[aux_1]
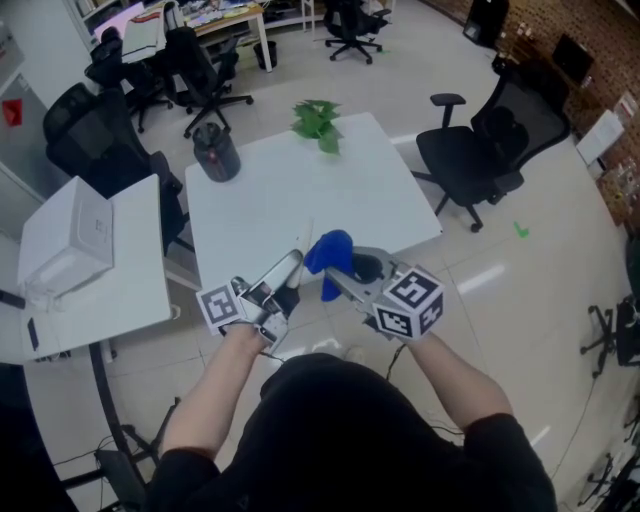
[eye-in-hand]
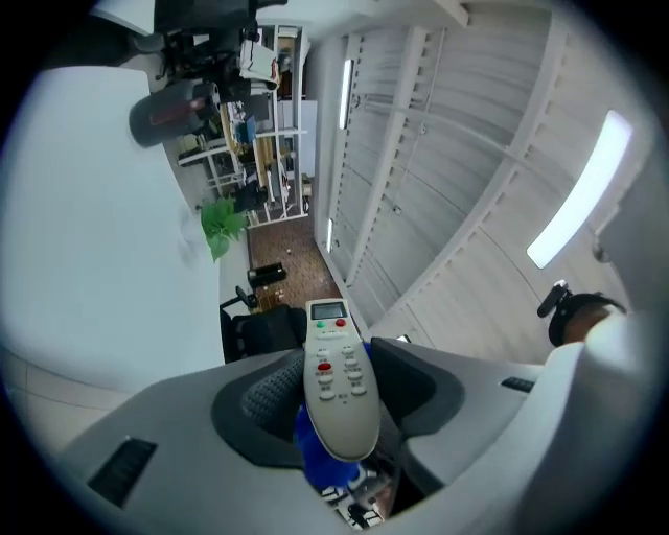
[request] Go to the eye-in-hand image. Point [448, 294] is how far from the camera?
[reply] Maybe 1.88 metres.
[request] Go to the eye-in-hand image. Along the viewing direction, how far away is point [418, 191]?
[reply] Around 1.89 metres.
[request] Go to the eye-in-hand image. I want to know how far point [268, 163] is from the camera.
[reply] It's about 2.62 metres away.
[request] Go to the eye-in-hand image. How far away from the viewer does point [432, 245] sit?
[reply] It's roughly 1.97 metres from the lens.
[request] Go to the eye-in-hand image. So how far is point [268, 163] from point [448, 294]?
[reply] It comes to 3.80 metres.
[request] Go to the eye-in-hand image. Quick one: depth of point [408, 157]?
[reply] Roughly 1.82 metres.
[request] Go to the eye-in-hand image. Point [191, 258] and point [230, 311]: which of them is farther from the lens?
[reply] Point [230, 311].
